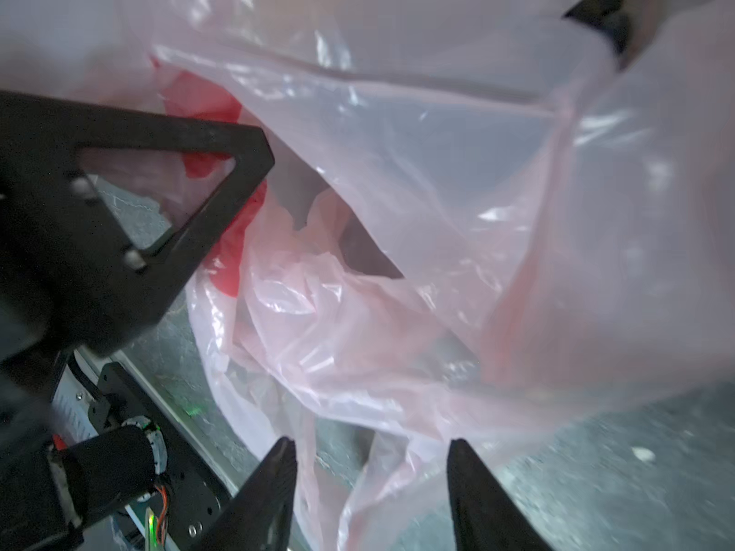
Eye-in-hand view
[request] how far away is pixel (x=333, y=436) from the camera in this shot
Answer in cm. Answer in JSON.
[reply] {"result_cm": 22.8}
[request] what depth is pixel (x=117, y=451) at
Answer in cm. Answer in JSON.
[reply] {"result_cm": 26.7}
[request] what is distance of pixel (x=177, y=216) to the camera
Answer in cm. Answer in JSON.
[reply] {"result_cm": 10.9}
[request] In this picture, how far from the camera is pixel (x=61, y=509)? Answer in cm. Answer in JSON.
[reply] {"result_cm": 21.7}
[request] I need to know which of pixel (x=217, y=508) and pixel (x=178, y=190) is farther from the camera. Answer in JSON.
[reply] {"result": "pixel (x=217, y=508)"}
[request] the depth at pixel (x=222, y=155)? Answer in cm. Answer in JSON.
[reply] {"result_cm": 11.4}
